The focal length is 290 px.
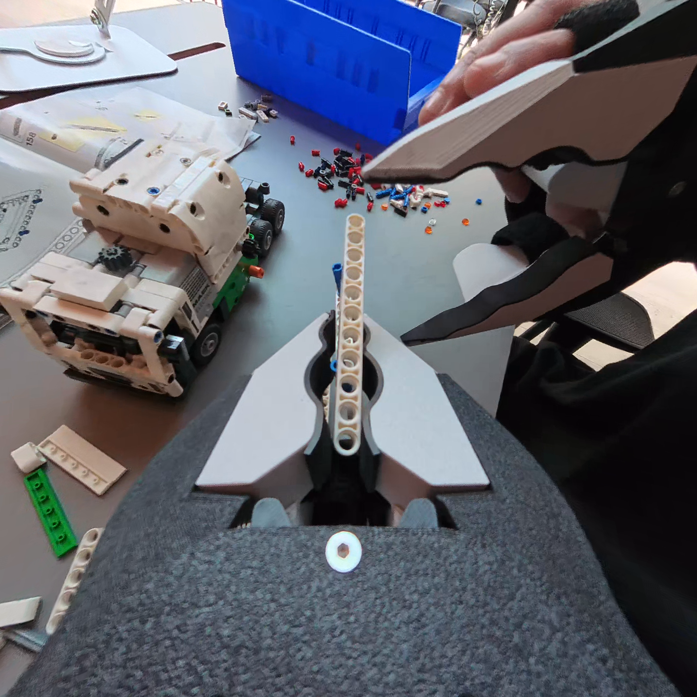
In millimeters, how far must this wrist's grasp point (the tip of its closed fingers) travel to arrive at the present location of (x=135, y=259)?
118

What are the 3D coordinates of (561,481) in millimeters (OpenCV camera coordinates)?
(182, 114, 250)

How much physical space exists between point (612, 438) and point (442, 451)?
0.800 ft

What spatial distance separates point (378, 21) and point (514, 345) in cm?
55.4

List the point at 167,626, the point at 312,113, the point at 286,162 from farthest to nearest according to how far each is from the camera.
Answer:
1. the point at 312,113
2. the point at 286,162
3. the point at 167,626

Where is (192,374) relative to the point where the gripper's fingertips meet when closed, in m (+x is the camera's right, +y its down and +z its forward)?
(-0.100, 0.031, 0.034)

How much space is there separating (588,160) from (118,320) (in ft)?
0.67

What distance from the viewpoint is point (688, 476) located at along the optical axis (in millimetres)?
181

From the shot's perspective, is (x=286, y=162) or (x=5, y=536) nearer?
(x=5, y=536)

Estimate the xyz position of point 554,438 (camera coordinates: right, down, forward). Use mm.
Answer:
(196, 85, 278)

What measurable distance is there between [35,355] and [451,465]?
262 millimetres

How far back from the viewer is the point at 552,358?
374mm

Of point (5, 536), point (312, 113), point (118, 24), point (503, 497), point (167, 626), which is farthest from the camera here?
point (118, 24)

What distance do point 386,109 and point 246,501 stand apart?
47.7 centimetres

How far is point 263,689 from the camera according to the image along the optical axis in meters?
0.04

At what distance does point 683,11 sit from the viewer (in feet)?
0.26

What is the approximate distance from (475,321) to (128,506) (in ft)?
0.47

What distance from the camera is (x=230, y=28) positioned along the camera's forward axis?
0.40 meters

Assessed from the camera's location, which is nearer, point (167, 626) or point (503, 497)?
point (167, 626)

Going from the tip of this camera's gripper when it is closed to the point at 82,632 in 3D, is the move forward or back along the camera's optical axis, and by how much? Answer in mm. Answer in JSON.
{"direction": "back", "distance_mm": 109}

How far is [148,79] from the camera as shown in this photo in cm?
39.8

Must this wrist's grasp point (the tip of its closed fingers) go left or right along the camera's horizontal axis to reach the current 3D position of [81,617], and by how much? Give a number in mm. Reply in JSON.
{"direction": "left", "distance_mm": 41}

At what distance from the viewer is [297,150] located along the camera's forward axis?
0.37 m

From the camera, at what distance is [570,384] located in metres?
0.31

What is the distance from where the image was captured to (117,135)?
0.30 metres

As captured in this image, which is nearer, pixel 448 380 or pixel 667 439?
pixel 448 380

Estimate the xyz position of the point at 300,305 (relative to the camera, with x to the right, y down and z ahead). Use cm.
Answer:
(-4.1, -3.7, 25.2)
